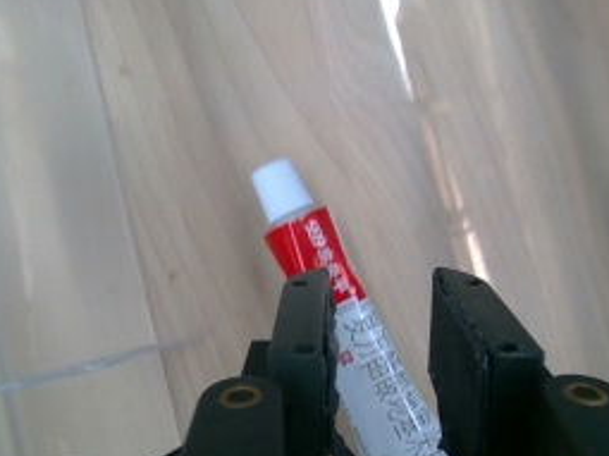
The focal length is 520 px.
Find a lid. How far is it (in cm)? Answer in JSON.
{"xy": [285, 196], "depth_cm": 15.1}
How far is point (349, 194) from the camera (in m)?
0.173
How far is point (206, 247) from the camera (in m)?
0.167
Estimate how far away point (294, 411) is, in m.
0.076
